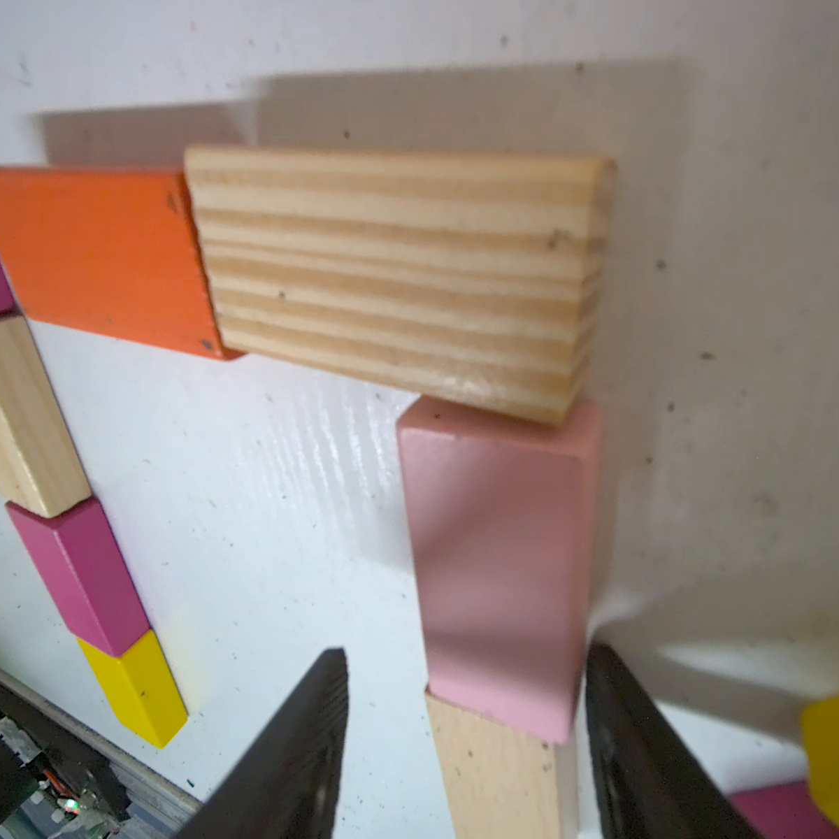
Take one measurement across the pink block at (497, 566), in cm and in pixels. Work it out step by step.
True size ≈ 2.8 cm
Edges: (415, 560), (590, 573)
Size in pixels = √((590 − 415)² + (573 − 560)²) = 175 px
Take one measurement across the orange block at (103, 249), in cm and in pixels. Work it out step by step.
True size ≈ 2.9 cm
Edges: (103, 334), (104, 170)
Size in pixels = √((104 − 103)² + (334 − 170)²) = 164 px
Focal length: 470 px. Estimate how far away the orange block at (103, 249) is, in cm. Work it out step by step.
Distance from the camera = focal length × true size ÷ size in pixels = 470 × 2.9 ÷ 164 = 8.3 cm
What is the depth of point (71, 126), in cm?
8.9
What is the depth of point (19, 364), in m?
0.13
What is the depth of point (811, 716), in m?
0.08
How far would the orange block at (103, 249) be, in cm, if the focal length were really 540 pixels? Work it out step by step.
Distance from the camera = focal length × true size ÷ size in pixels = 540 × 2.9 ÷ 164 = 9.5 cm
